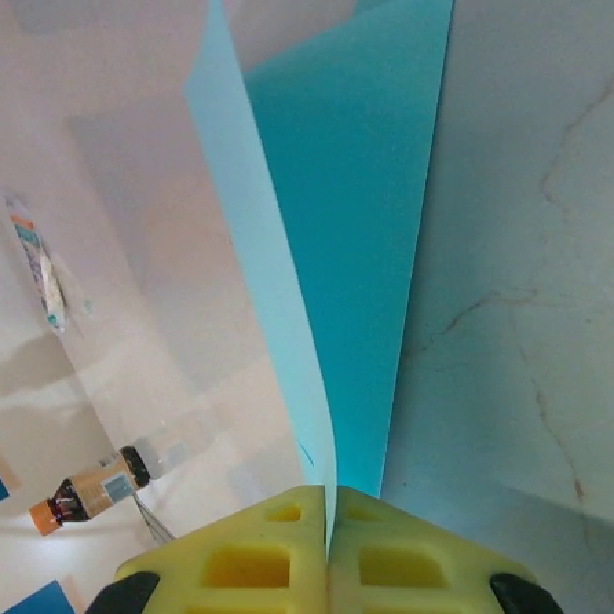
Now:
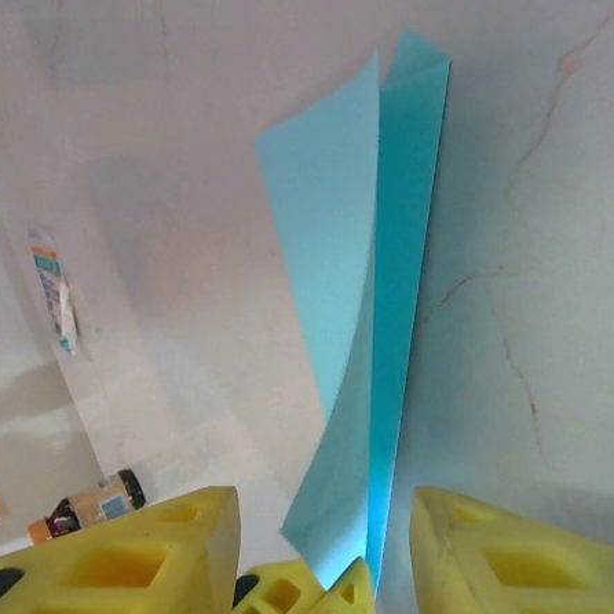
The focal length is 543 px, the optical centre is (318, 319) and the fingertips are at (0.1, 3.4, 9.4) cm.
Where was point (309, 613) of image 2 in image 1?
out of view
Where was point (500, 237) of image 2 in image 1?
[533, 248]
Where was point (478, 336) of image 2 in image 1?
[498, 380]
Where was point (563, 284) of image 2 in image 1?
out of view
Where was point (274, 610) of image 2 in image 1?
out of view
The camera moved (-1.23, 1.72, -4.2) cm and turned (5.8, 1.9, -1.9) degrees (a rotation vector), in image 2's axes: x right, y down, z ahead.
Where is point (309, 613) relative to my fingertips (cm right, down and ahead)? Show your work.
Same point in image 1: out of view, so can't triangulate
Depth ≈ 17.0 cm
Right of the camera = (x - centre x) · depth / focal length = (309 - 318) · 17.0 / 543 = -0.3 cm
Down from the camera = (y - centre y) · depth / focal length = (613 - 319) · 17.0 / 543 = 9.2 cm
From the fingertips = (right, down, depth) - fingertips = (-0.3, 9.2, 17.0) - (0.1, 3.4, 9.4) = (-0.4, 5.8, 7.6) cm
Between the fingers? no
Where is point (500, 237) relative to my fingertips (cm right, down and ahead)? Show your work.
Same point in image 1: (533, 248)
Lens distortion: small
Without the rotation = (533, 248) rotated by (-5.8, -1.9, 1.9) degrees = (512, 311)
Parallax in y = 311 - 237 = 74 px
Pixels from centre = 311 - 319 = -8 px
Depth = (focal length · move down - pixels from centre · move ahead) / parallax = (543 · 1.72 - (-8) · (-4.2)) / 74 = (933.96 - 33.6) / 74 = 900.36 / 74 = 12.2 cm
Right of the camera = (x - centre x) · depth / focal length = (500 - 318) · 12.2 / 543 = 4.1 cm
Down from the camera = (y - centre y) · depth / focal length = (237 - 319) · 12.2 / 543 = -1.8 cm
From the fingertips = (right, down, depth) - fingertips = (4.1, -1.8, 12.2) - (0.1, 3.4, 9.4) = (4.0, -5.2, 2.8) cm
Between the fingers? no
